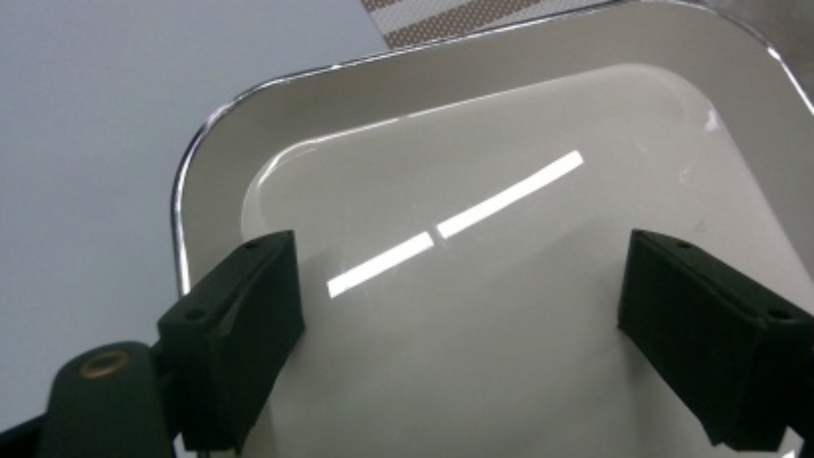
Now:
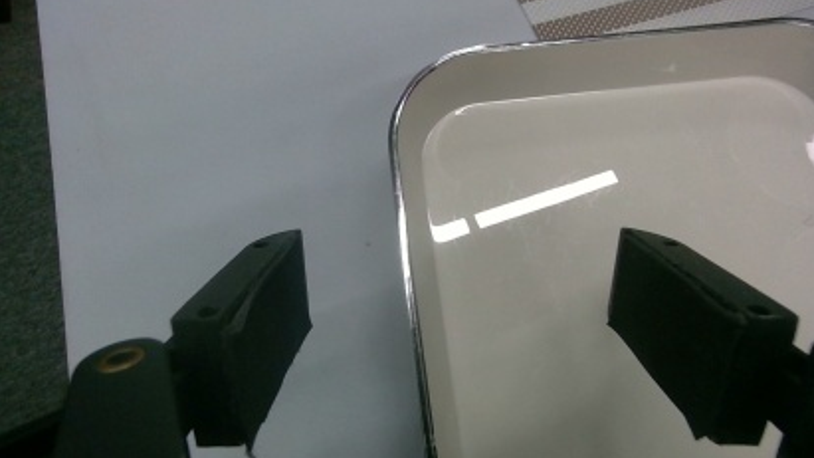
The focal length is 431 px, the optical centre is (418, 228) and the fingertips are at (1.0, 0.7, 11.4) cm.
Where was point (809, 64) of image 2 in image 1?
[681, 43]
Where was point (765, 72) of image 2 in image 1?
[638, 58]
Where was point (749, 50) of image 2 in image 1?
[615, 35]
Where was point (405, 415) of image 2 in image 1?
out of view
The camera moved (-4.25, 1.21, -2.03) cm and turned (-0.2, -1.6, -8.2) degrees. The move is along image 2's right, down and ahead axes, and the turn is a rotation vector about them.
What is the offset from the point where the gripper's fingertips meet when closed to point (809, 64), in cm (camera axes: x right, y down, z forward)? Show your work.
Same point in image 1: (681, 43)
Lens distortion: small
With the camera's turn undone = (681, 43) rotated by (0.2, 1.6, 8.2) degrees = (723, 79)
Parallax in x = 723 - 809 = -86 px
Pixels from centre = 723 - 418 = 305 px
Depth = (focal length · move right - pixels from centre · move ahead) / parallax = (431 · (-4.25) - 305 · (-2.03)) / (-86) = (-1831.75 - (-619.15)) / (-86) = -1212.6 / (-86) = 14.1 cm
Right of the camera = (x - centre x) · depth / focal length = (809 - 418) · 14.1 / 431 = 12.8 cm
Down from the camera = (y - centre y) · depth / focal length = (64 - 228) · 14.1 / 431 = -5.4 cm
From the fingertips = (right, down, depth) - fingertips = (12.8, -5.4, 14.1) - (1.0, 0.7, 11.4) = (11.8, -6.1, 2.7) cm
Between the fingers? no
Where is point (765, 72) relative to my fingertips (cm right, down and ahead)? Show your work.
Same point in image 1: (638, 58)
Lens distortion: small
With the camera's turn undone = (638, 58) rotated by (0.2, 1.6, 8.2) degrees = (676, 88)
Parallax in x = 676 - 765 = -89 px
Pixels from centre = 676 - 418 = 258 px
Depth = (focal length · move right - pixels from centre · move ahead) / parallax = (431 · (-4.25) - 258 · (-2.03)) / (-89) = (-1831.75 - (-523.74)) / (-89) = -1308.01 / (-89) = 14.7 cm
Right of the camera ≈ 12.0 cm
Down from the camera ≈ -5.4 cm
From the fingertips = (right, down, depth) - fingertips = (12.0, -5.4, 14.7) - (1.0, 0.7, 11.4) = (11.0, -6.1, 3.3) cm
Between the fingers? no
